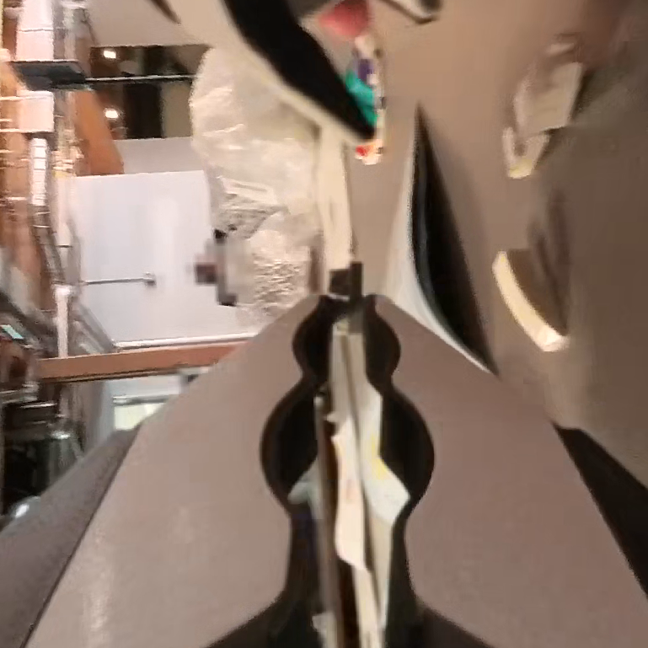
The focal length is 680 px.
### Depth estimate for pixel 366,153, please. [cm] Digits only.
36.7

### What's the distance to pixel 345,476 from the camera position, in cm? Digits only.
65.7

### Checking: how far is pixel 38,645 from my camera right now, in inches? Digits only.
2.6

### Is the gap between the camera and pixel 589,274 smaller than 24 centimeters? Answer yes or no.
yes

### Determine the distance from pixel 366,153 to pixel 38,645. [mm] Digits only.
328

